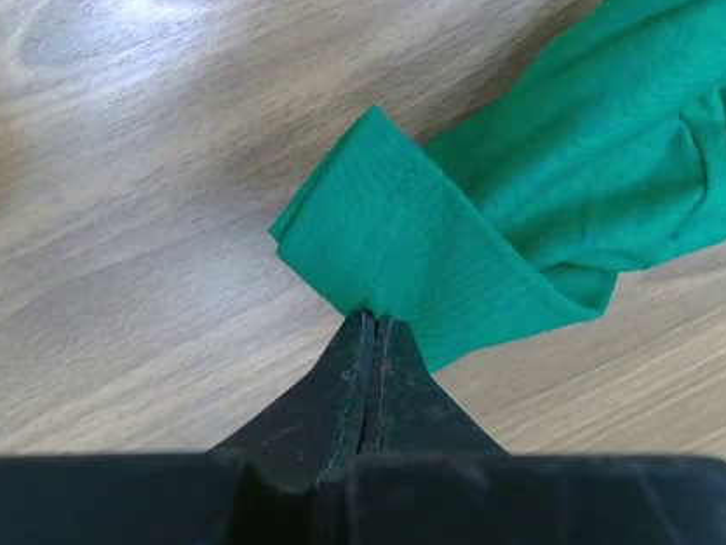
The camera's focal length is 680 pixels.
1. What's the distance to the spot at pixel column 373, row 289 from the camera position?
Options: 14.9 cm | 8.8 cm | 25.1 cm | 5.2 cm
14.9 cm
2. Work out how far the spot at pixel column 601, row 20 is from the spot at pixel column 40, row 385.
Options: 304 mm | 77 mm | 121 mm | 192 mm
192 mm
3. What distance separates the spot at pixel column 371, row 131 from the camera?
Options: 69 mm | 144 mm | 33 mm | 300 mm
144 mm
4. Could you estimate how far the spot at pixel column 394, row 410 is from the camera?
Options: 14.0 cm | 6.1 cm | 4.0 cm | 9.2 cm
9.2 cm
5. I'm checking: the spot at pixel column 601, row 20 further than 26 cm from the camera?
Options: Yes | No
No
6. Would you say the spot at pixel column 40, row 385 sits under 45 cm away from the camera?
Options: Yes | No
Yes
